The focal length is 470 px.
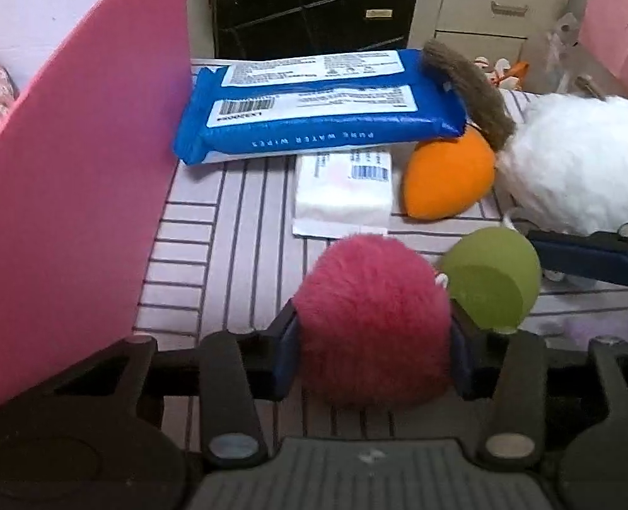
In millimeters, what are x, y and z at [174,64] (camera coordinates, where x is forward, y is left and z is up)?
(186, 63, 80)

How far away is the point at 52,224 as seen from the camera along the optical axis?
3.95 inches

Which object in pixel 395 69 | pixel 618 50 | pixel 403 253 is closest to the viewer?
pixel 403 253

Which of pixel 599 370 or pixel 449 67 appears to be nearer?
pixel 599 370

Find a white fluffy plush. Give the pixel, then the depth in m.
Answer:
(584,164), 0.160 m

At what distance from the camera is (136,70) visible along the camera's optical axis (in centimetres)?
14.3

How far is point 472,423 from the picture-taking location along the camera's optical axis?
152 mm

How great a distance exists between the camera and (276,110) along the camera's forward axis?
0.191 meters

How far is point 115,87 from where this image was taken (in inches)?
5.03

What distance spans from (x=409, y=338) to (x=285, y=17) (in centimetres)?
68.8

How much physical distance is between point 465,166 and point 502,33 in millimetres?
1010

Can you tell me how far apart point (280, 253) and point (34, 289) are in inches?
4.42

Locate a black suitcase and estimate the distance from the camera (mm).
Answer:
[313, 7], 677 mm

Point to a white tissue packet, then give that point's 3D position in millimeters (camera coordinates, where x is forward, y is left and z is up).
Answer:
(345,190), at (189, -13, 26)

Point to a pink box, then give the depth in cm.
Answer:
(48, 164), 9.5 cm

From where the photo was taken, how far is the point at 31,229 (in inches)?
3.57

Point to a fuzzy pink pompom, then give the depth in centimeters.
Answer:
(371, 319), 13.4 centimeters

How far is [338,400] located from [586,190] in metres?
0.123

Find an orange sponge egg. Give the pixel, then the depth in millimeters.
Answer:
[449,177], 191 millimeters

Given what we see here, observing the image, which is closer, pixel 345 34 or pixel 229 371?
pixel 229 371

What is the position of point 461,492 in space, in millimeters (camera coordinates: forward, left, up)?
(48, -16, -28)

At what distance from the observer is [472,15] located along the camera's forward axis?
3.068 feet

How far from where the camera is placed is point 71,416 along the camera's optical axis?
0.064 meters
